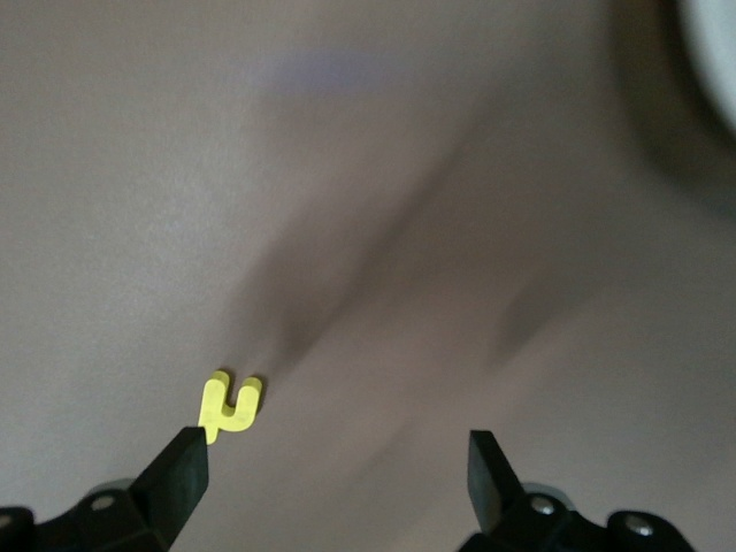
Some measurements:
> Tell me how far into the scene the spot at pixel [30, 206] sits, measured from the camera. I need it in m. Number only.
0.171
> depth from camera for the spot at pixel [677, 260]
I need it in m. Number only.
0.190
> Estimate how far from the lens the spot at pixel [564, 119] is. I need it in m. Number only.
0.170
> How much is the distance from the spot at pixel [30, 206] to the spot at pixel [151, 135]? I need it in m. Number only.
0.057
